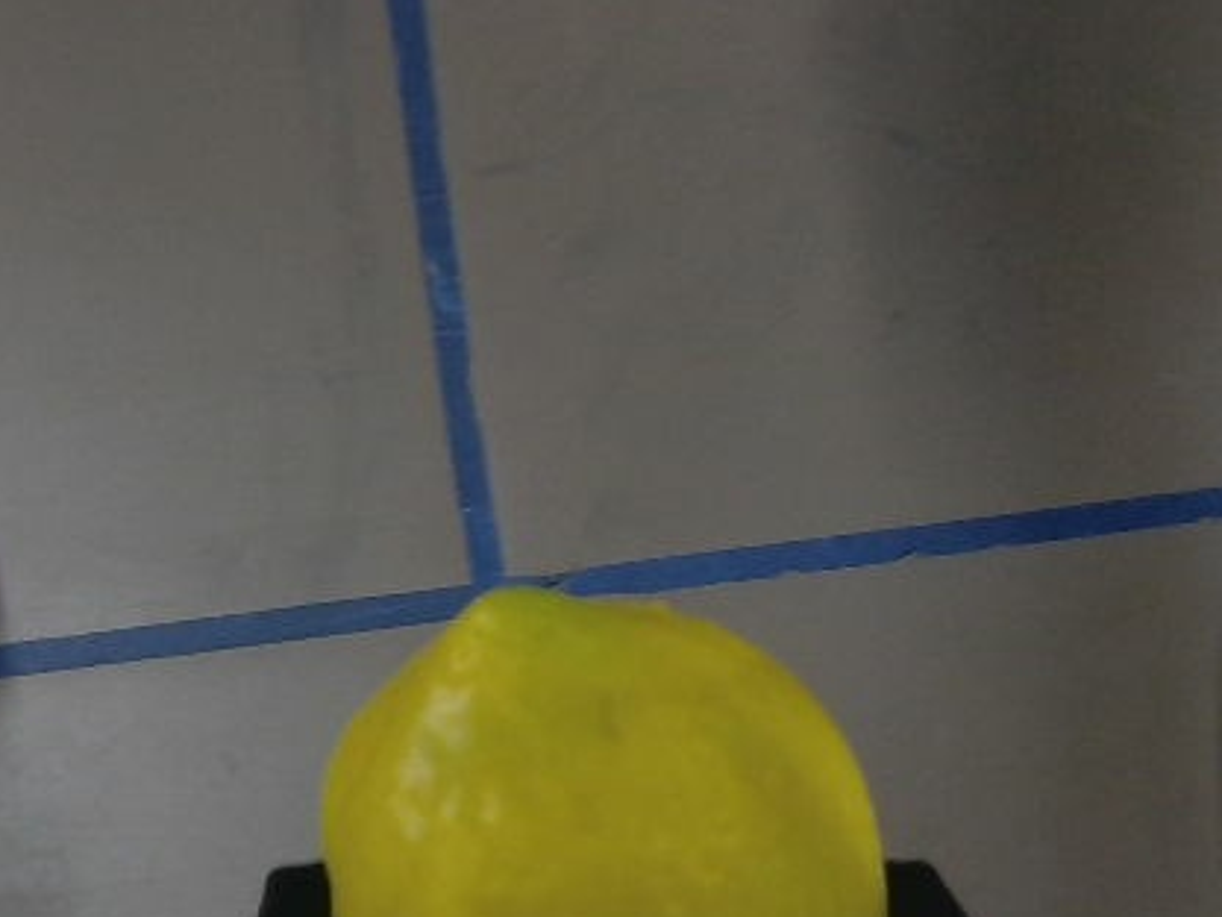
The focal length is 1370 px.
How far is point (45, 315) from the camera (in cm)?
37.3
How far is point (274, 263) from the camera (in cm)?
37.3
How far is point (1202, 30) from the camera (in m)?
0.370
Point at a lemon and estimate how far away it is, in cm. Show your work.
Position in the image: (606, 868)
Edge pixels: (327, 867), (882, 867)
Apparent span = 882 - 327 = 555 px
True span ≈ 5.6 cm
Distance from the camera = focal length × true span / apparent span = 1370 × 5.6 / 555 = 13.8 cm
